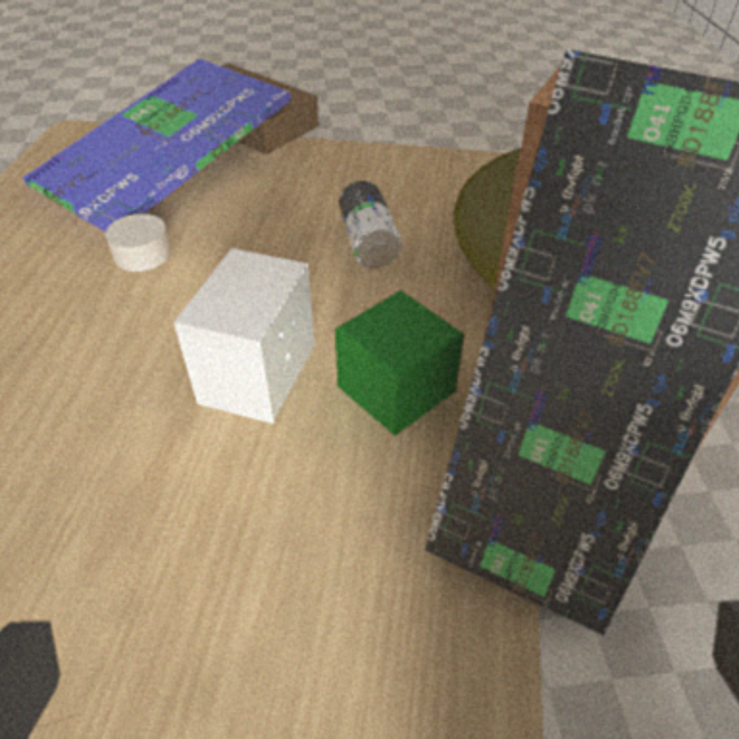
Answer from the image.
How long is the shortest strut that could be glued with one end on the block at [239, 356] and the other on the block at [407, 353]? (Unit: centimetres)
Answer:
2.5
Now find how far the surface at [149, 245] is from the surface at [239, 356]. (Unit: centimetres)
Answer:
15.9
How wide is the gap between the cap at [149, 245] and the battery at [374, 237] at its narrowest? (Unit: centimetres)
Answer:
12.3
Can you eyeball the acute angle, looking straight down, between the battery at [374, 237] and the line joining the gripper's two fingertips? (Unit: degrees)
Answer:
79
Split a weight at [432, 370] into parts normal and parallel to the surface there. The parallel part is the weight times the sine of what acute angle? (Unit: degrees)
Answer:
90
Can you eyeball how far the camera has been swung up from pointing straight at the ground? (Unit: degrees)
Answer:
43
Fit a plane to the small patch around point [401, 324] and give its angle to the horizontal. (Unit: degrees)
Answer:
0
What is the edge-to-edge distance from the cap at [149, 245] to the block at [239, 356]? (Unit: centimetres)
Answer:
9.4
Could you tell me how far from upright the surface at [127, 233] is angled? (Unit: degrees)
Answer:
90
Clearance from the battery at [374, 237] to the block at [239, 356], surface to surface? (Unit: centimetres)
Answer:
7.6
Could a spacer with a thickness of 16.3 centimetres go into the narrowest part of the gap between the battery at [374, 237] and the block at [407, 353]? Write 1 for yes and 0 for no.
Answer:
0
